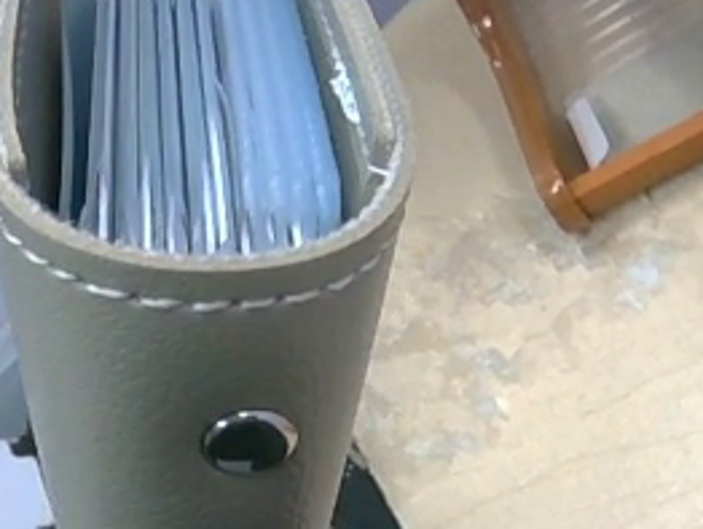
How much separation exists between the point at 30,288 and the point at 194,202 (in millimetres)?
16

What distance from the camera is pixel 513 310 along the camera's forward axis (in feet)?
1.632

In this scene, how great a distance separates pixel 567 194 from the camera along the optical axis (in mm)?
468

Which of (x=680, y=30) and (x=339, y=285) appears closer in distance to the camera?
(x=339, y=285)

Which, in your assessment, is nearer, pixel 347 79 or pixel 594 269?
pixel 347 79

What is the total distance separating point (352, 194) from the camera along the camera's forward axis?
0.084 metres

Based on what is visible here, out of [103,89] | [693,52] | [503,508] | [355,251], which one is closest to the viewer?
[355,251]

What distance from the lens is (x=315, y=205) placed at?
0.273 feet

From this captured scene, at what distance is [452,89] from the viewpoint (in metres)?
0.576

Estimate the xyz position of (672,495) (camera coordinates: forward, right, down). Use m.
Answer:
(0.420, 0.124, 0.090)

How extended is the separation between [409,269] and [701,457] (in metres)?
0.175

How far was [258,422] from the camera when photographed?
0.245ft

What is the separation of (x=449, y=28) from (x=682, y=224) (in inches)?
7.40

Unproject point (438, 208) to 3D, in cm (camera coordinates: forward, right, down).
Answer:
(54.8, 4.2, -2.7)

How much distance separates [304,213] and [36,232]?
23mm

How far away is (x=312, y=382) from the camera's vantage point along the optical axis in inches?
2.96

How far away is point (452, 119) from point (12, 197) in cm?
50.9

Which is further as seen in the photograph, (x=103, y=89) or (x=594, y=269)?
(x=594, y=269)

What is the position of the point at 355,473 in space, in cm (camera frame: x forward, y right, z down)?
(50.9, 0.2, 10.1)

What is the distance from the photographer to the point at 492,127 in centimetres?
55.2

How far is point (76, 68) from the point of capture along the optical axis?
9.6 centimetres

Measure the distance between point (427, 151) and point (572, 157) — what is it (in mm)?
89

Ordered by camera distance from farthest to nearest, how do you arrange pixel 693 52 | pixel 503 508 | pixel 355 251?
1. pixel 693 52
2. pixel 503 508
3. pixel 355 251
